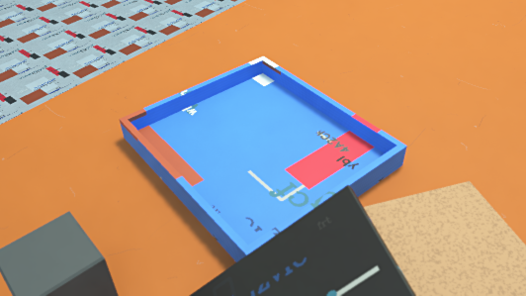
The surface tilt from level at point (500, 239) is 0 deg.
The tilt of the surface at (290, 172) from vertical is 90 deg.
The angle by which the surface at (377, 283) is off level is 34 deg.
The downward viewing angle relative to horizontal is 42 deg.
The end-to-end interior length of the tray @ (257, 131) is 12.6 cm.
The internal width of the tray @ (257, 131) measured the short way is 11.1 cm.
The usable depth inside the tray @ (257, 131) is 1.2 cm.
